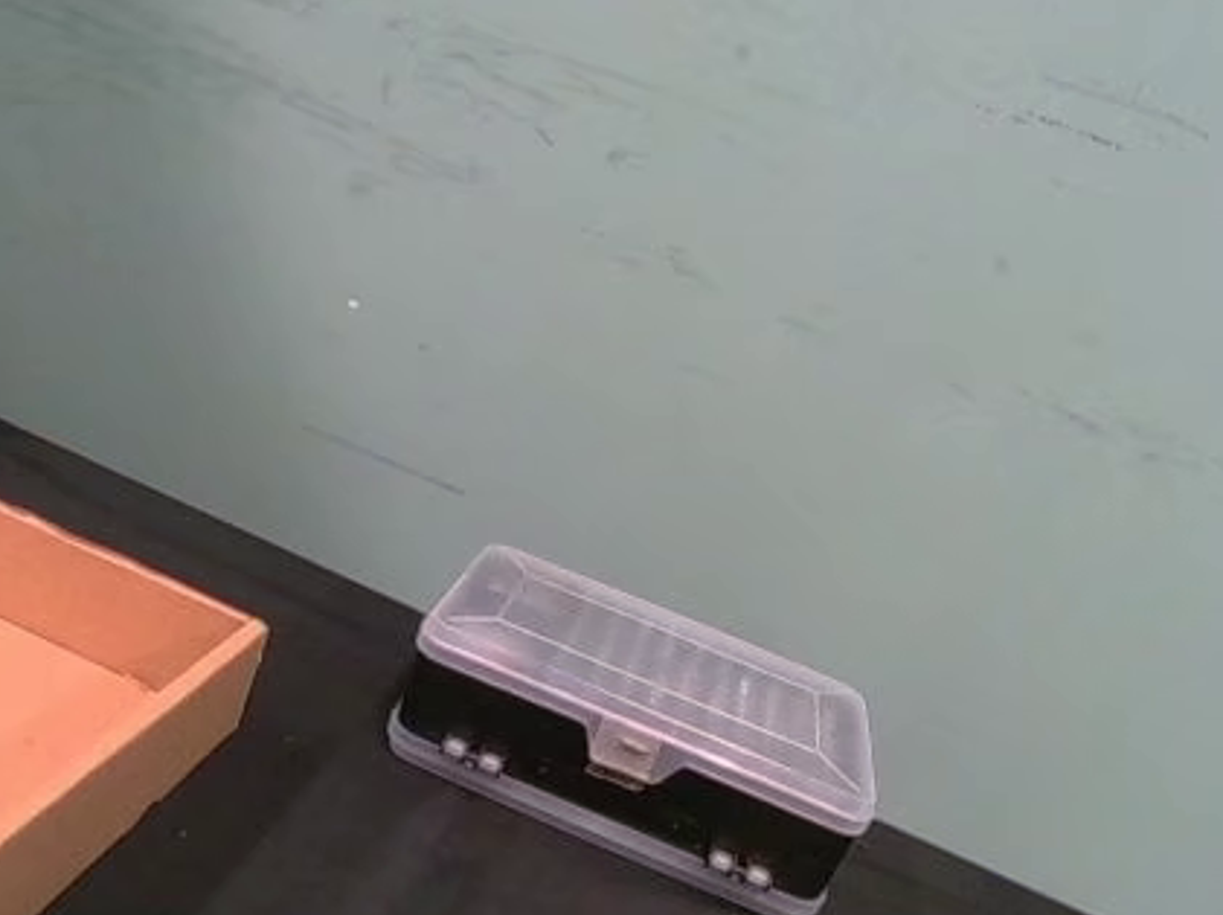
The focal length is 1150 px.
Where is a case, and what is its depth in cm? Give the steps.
Location: (617, 718)
Endpoints: (419, 637), (866, 826)
Span in the image = sqrt((866 - 419)^2 + (826 - 637)^2) = 485 px
True span: about 15.3 cm
Depth = focal length * true span / span in the image = 1150 * 15.3 / 485 = 36.3 cm
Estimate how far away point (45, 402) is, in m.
0.830
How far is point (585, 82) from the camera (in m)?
0.635
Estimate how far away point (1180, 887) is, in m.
0.678
